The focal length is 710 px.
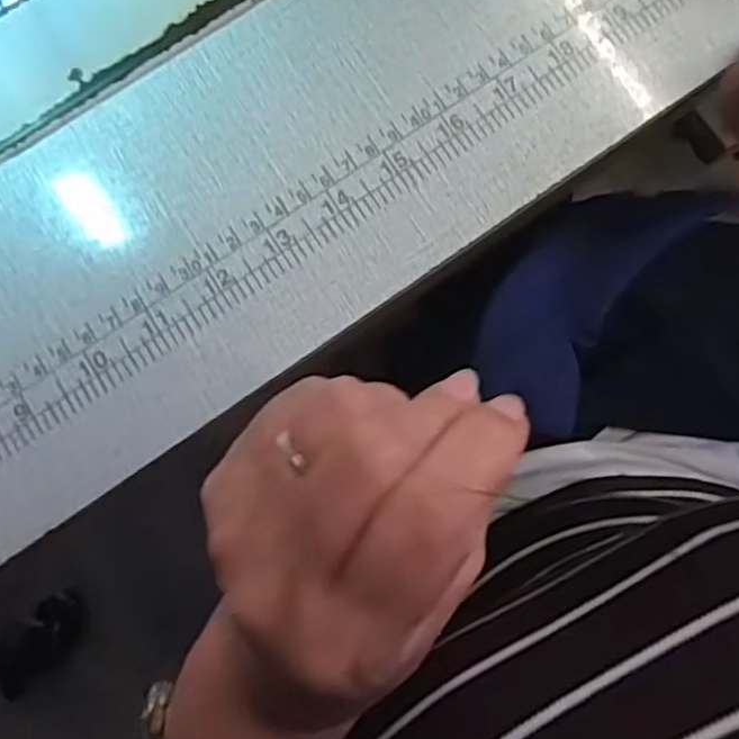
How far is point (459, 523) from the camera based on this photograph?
0.149 metres

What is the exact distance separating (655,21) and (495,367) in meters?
0.157

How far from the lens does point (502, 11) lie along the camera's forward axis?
0.248 m

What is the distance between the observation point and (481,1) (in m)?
0.249

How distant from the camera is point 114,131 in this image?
0.895 ft

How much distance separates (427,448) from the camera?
15.6 centimetres

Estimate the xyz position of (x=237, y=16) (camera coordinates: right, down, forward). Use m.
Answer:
(-0.050, -0.138, 0.266)

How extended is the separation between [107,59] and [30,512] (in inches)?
6.49

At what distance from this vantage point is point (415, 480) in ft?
0.492

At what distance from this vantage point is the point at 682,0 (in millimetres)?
235

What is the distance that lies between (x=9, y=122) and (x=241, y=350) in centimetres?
12.7

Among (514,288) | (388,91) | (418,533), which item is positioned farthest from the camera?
(388,91)

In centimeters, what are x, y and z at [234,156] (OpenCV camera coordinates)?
(-4.9, -8.1, 26.5)

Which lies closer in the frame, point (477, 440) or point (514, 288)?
point (477, 440)

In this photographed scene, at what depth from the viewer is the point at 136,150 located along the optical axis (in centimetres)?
27.1

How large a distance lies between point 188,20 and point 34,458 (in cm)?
16.8

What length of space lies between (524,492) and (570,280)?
0.214 meters

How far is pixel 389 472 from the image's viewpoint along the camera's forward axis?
150mm

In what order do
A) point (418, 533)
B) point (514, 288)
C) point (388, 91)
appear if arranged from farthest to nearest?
1. point (388, 91)
2. point (514, 288)
3. point (418, 533)

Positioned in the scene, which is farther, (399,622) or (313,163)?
(313,163)

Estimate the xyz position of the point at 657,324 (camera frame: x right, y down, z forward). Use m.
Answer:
(0.219, -0.034, 0.509)

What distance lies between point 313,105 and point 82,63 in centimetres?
9.0
